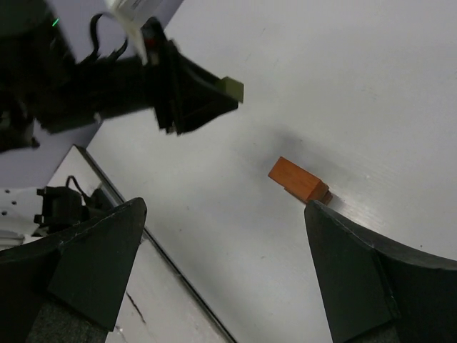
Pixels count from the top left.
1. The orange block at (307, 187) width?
3.1 cm.
